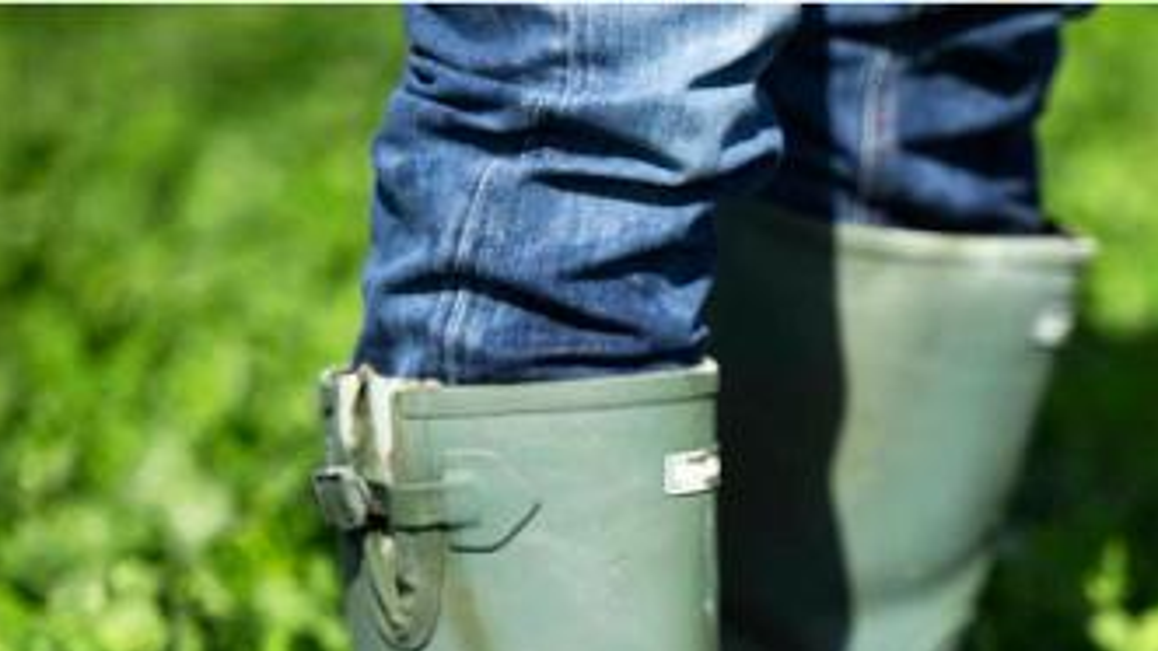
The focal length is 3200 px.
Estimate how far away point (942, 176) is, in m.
1.355
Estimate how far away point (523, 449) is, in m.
1.153
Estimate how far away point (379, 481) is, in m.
1.160
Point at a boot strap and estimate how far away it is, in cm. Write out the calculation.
Position in the image: (400, 505)
Opposite edges: (341, 372), (439, 617)
Size in pixels = √((439 − 341)² + (617 − 372)²) = 264 px
Physical size ≈ 9.6 cm
Distance = focal length × physical size ÷ size in pixels = 3200 × 9.6 ÷ 264 = 116.4 cm
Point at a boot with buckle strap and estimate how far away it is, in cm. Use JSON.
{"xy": [537, 617], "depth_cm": 117.8}
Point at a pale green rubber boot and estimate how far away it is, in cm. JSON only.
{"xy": [862, 484], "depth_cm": 138.6}
